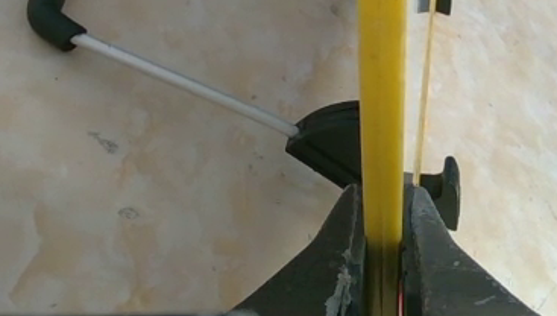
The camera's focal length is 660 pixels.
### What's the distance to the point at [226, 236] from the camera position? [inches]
approximately 9.1 inches

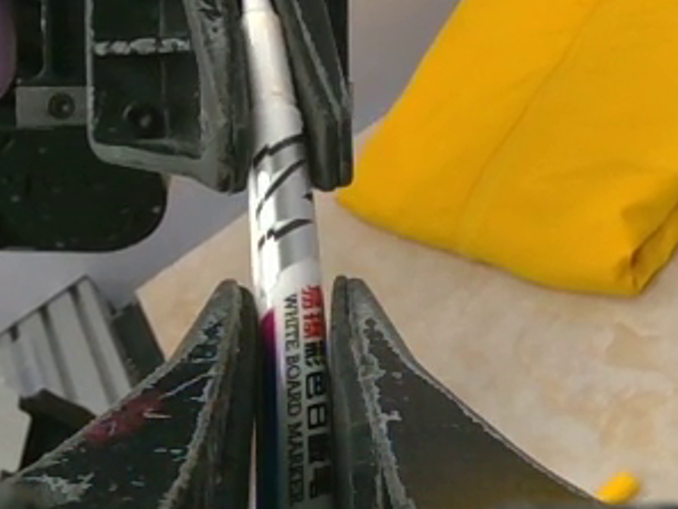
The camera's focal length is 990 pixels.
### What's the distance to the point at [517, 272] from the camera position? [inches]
approximately 25.2 inches

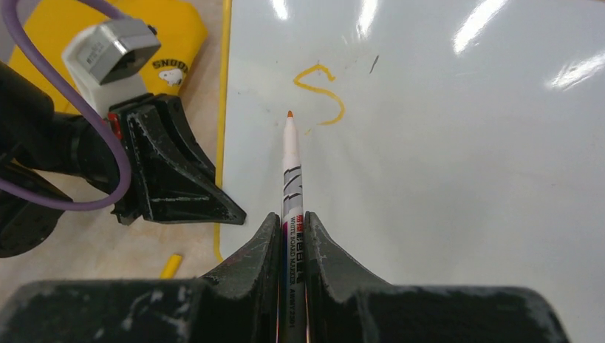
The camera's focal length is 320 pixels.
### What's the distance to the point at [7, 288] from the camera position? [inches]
approximately 14.2 inches

